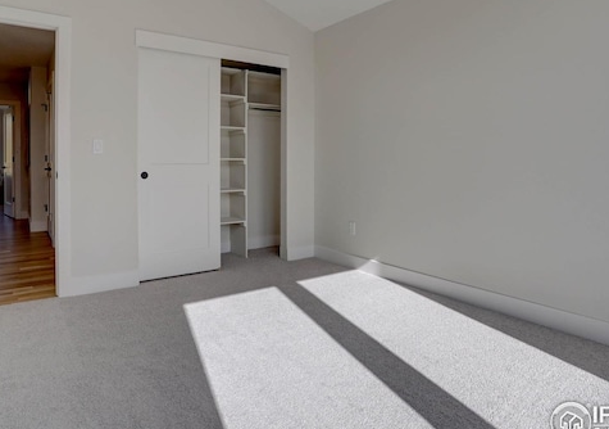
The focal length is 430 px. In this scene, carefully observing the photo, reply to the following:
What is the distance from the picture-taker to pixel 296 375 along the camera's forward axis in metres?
2.12

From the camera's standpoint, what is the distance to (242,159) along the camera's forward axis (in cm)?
463

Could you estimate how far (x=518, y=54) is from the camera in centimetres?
285

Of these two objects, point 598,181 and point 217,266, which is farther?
point 217,266

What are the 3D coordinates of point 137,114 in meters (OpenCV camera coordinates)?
(-1.44, -0.86, 3.65)

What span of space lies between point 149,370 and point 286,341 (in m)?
0.76

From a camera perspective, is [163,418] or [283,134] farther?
[283,134]

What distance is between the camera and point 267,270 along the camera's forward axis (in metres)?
4.21

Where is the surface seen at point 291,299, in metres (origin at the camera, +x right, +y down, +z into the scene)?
(-0.10, 0.64, 3.29)

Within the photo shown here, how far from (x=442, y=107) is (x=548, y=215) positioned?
113cm

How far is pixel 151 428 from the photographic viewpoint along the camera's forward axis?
169 cm

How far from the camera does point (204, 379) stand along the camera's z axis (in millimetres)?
2077

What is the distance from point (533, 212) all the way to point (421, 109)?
123cm

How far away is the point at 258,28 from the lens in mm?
4263

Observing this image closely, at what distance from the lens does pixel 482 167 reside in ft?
10.2

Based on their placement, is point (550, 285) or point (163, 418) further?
point (550, 285)

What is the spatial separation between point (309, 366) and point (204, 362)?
54cm

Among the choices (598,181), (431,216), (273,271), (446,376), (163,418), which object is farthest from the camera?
(273,271)

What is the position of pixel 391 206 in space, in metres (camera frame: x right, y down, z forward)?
(0.78, -0.08, 3.87)

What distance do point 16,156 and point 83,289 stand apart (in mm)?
5491

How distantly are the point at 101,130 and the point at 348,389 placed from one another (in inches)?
108

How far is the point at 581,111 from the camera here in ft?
8.44

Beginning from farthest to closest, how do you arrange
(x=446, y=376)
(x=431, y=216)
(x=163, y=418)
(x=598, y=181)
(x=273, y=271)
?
(x=273, y=271) > (x=431, y=216) > (x=598, y=181) > (x=446, y=376) > (x=163, y=418)
